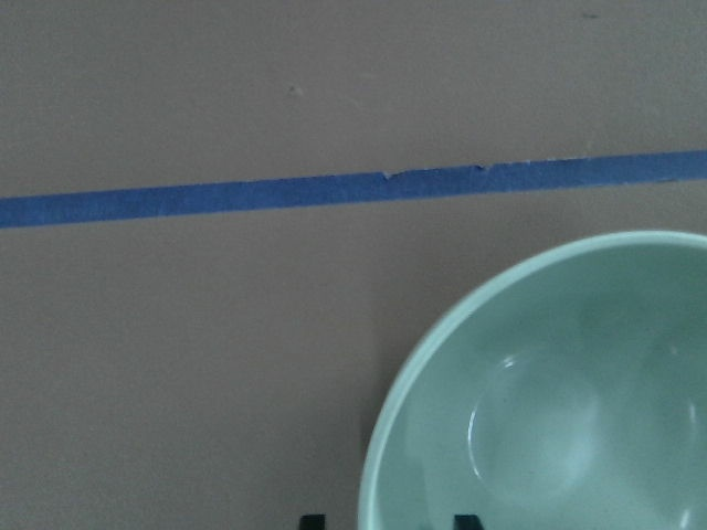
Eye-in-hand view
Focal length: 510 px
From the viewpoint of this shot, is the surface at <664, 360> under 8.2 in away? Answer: Yes.
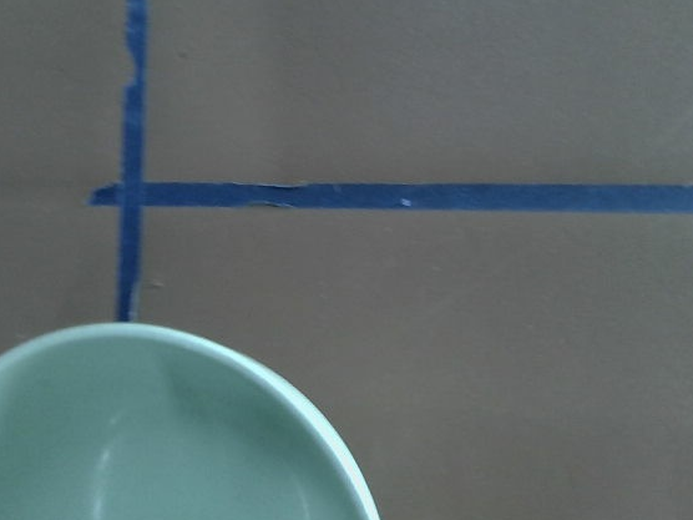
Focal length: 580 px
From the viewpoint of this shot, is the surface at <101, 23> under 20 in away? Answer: Yes.
